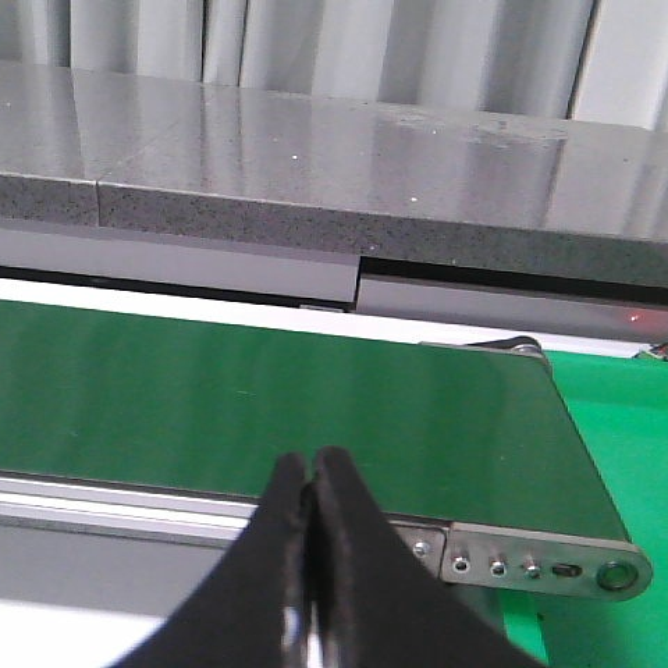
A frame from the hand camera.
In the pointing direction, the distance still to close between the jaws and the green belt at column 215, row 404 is 20.4 cm.
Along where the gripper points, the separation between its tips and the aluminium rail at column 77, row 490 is 14.0 cm.
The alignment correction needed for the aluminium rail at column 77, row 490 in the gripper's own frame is 9.8 cm left and 9.4 cm down.
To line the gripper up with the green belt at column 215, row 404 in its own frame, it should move 5.0 cm left and 8.8 cm down.
